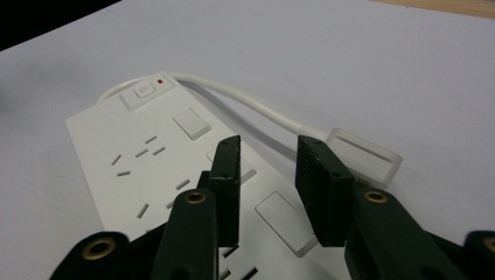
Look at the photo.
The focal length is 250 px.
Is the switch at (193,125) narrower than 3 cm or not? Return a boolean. true
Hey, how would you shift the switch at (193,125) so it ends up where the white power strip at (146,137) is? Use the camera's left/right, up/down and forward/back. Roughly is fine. left: 3 cm, down: 1 cm, forward: 0 cm
